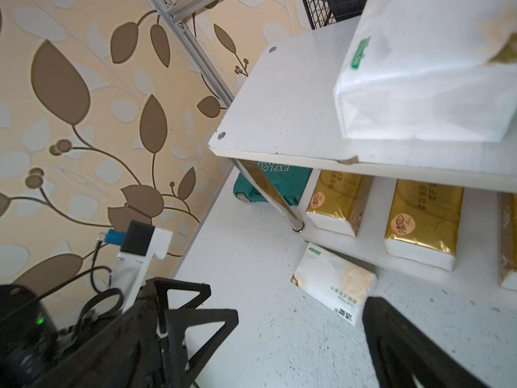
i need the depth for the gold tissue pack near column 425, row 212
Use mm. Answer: 307 millimeters
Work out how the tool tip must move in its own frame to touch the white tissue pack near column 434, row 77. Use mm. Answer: 87 millimeters to the right, 86 millimeters up, 56 millimeters forward
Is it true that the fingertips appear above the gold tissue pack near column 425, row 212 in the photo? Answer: no
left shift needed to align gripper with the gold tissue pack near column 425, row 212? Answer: no
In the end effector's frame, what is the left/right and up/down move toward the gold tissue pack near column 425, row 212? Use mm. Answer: 239 millimeters to the right, 76 millimeters down
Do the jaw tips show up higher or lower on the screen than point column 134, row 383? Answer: higher
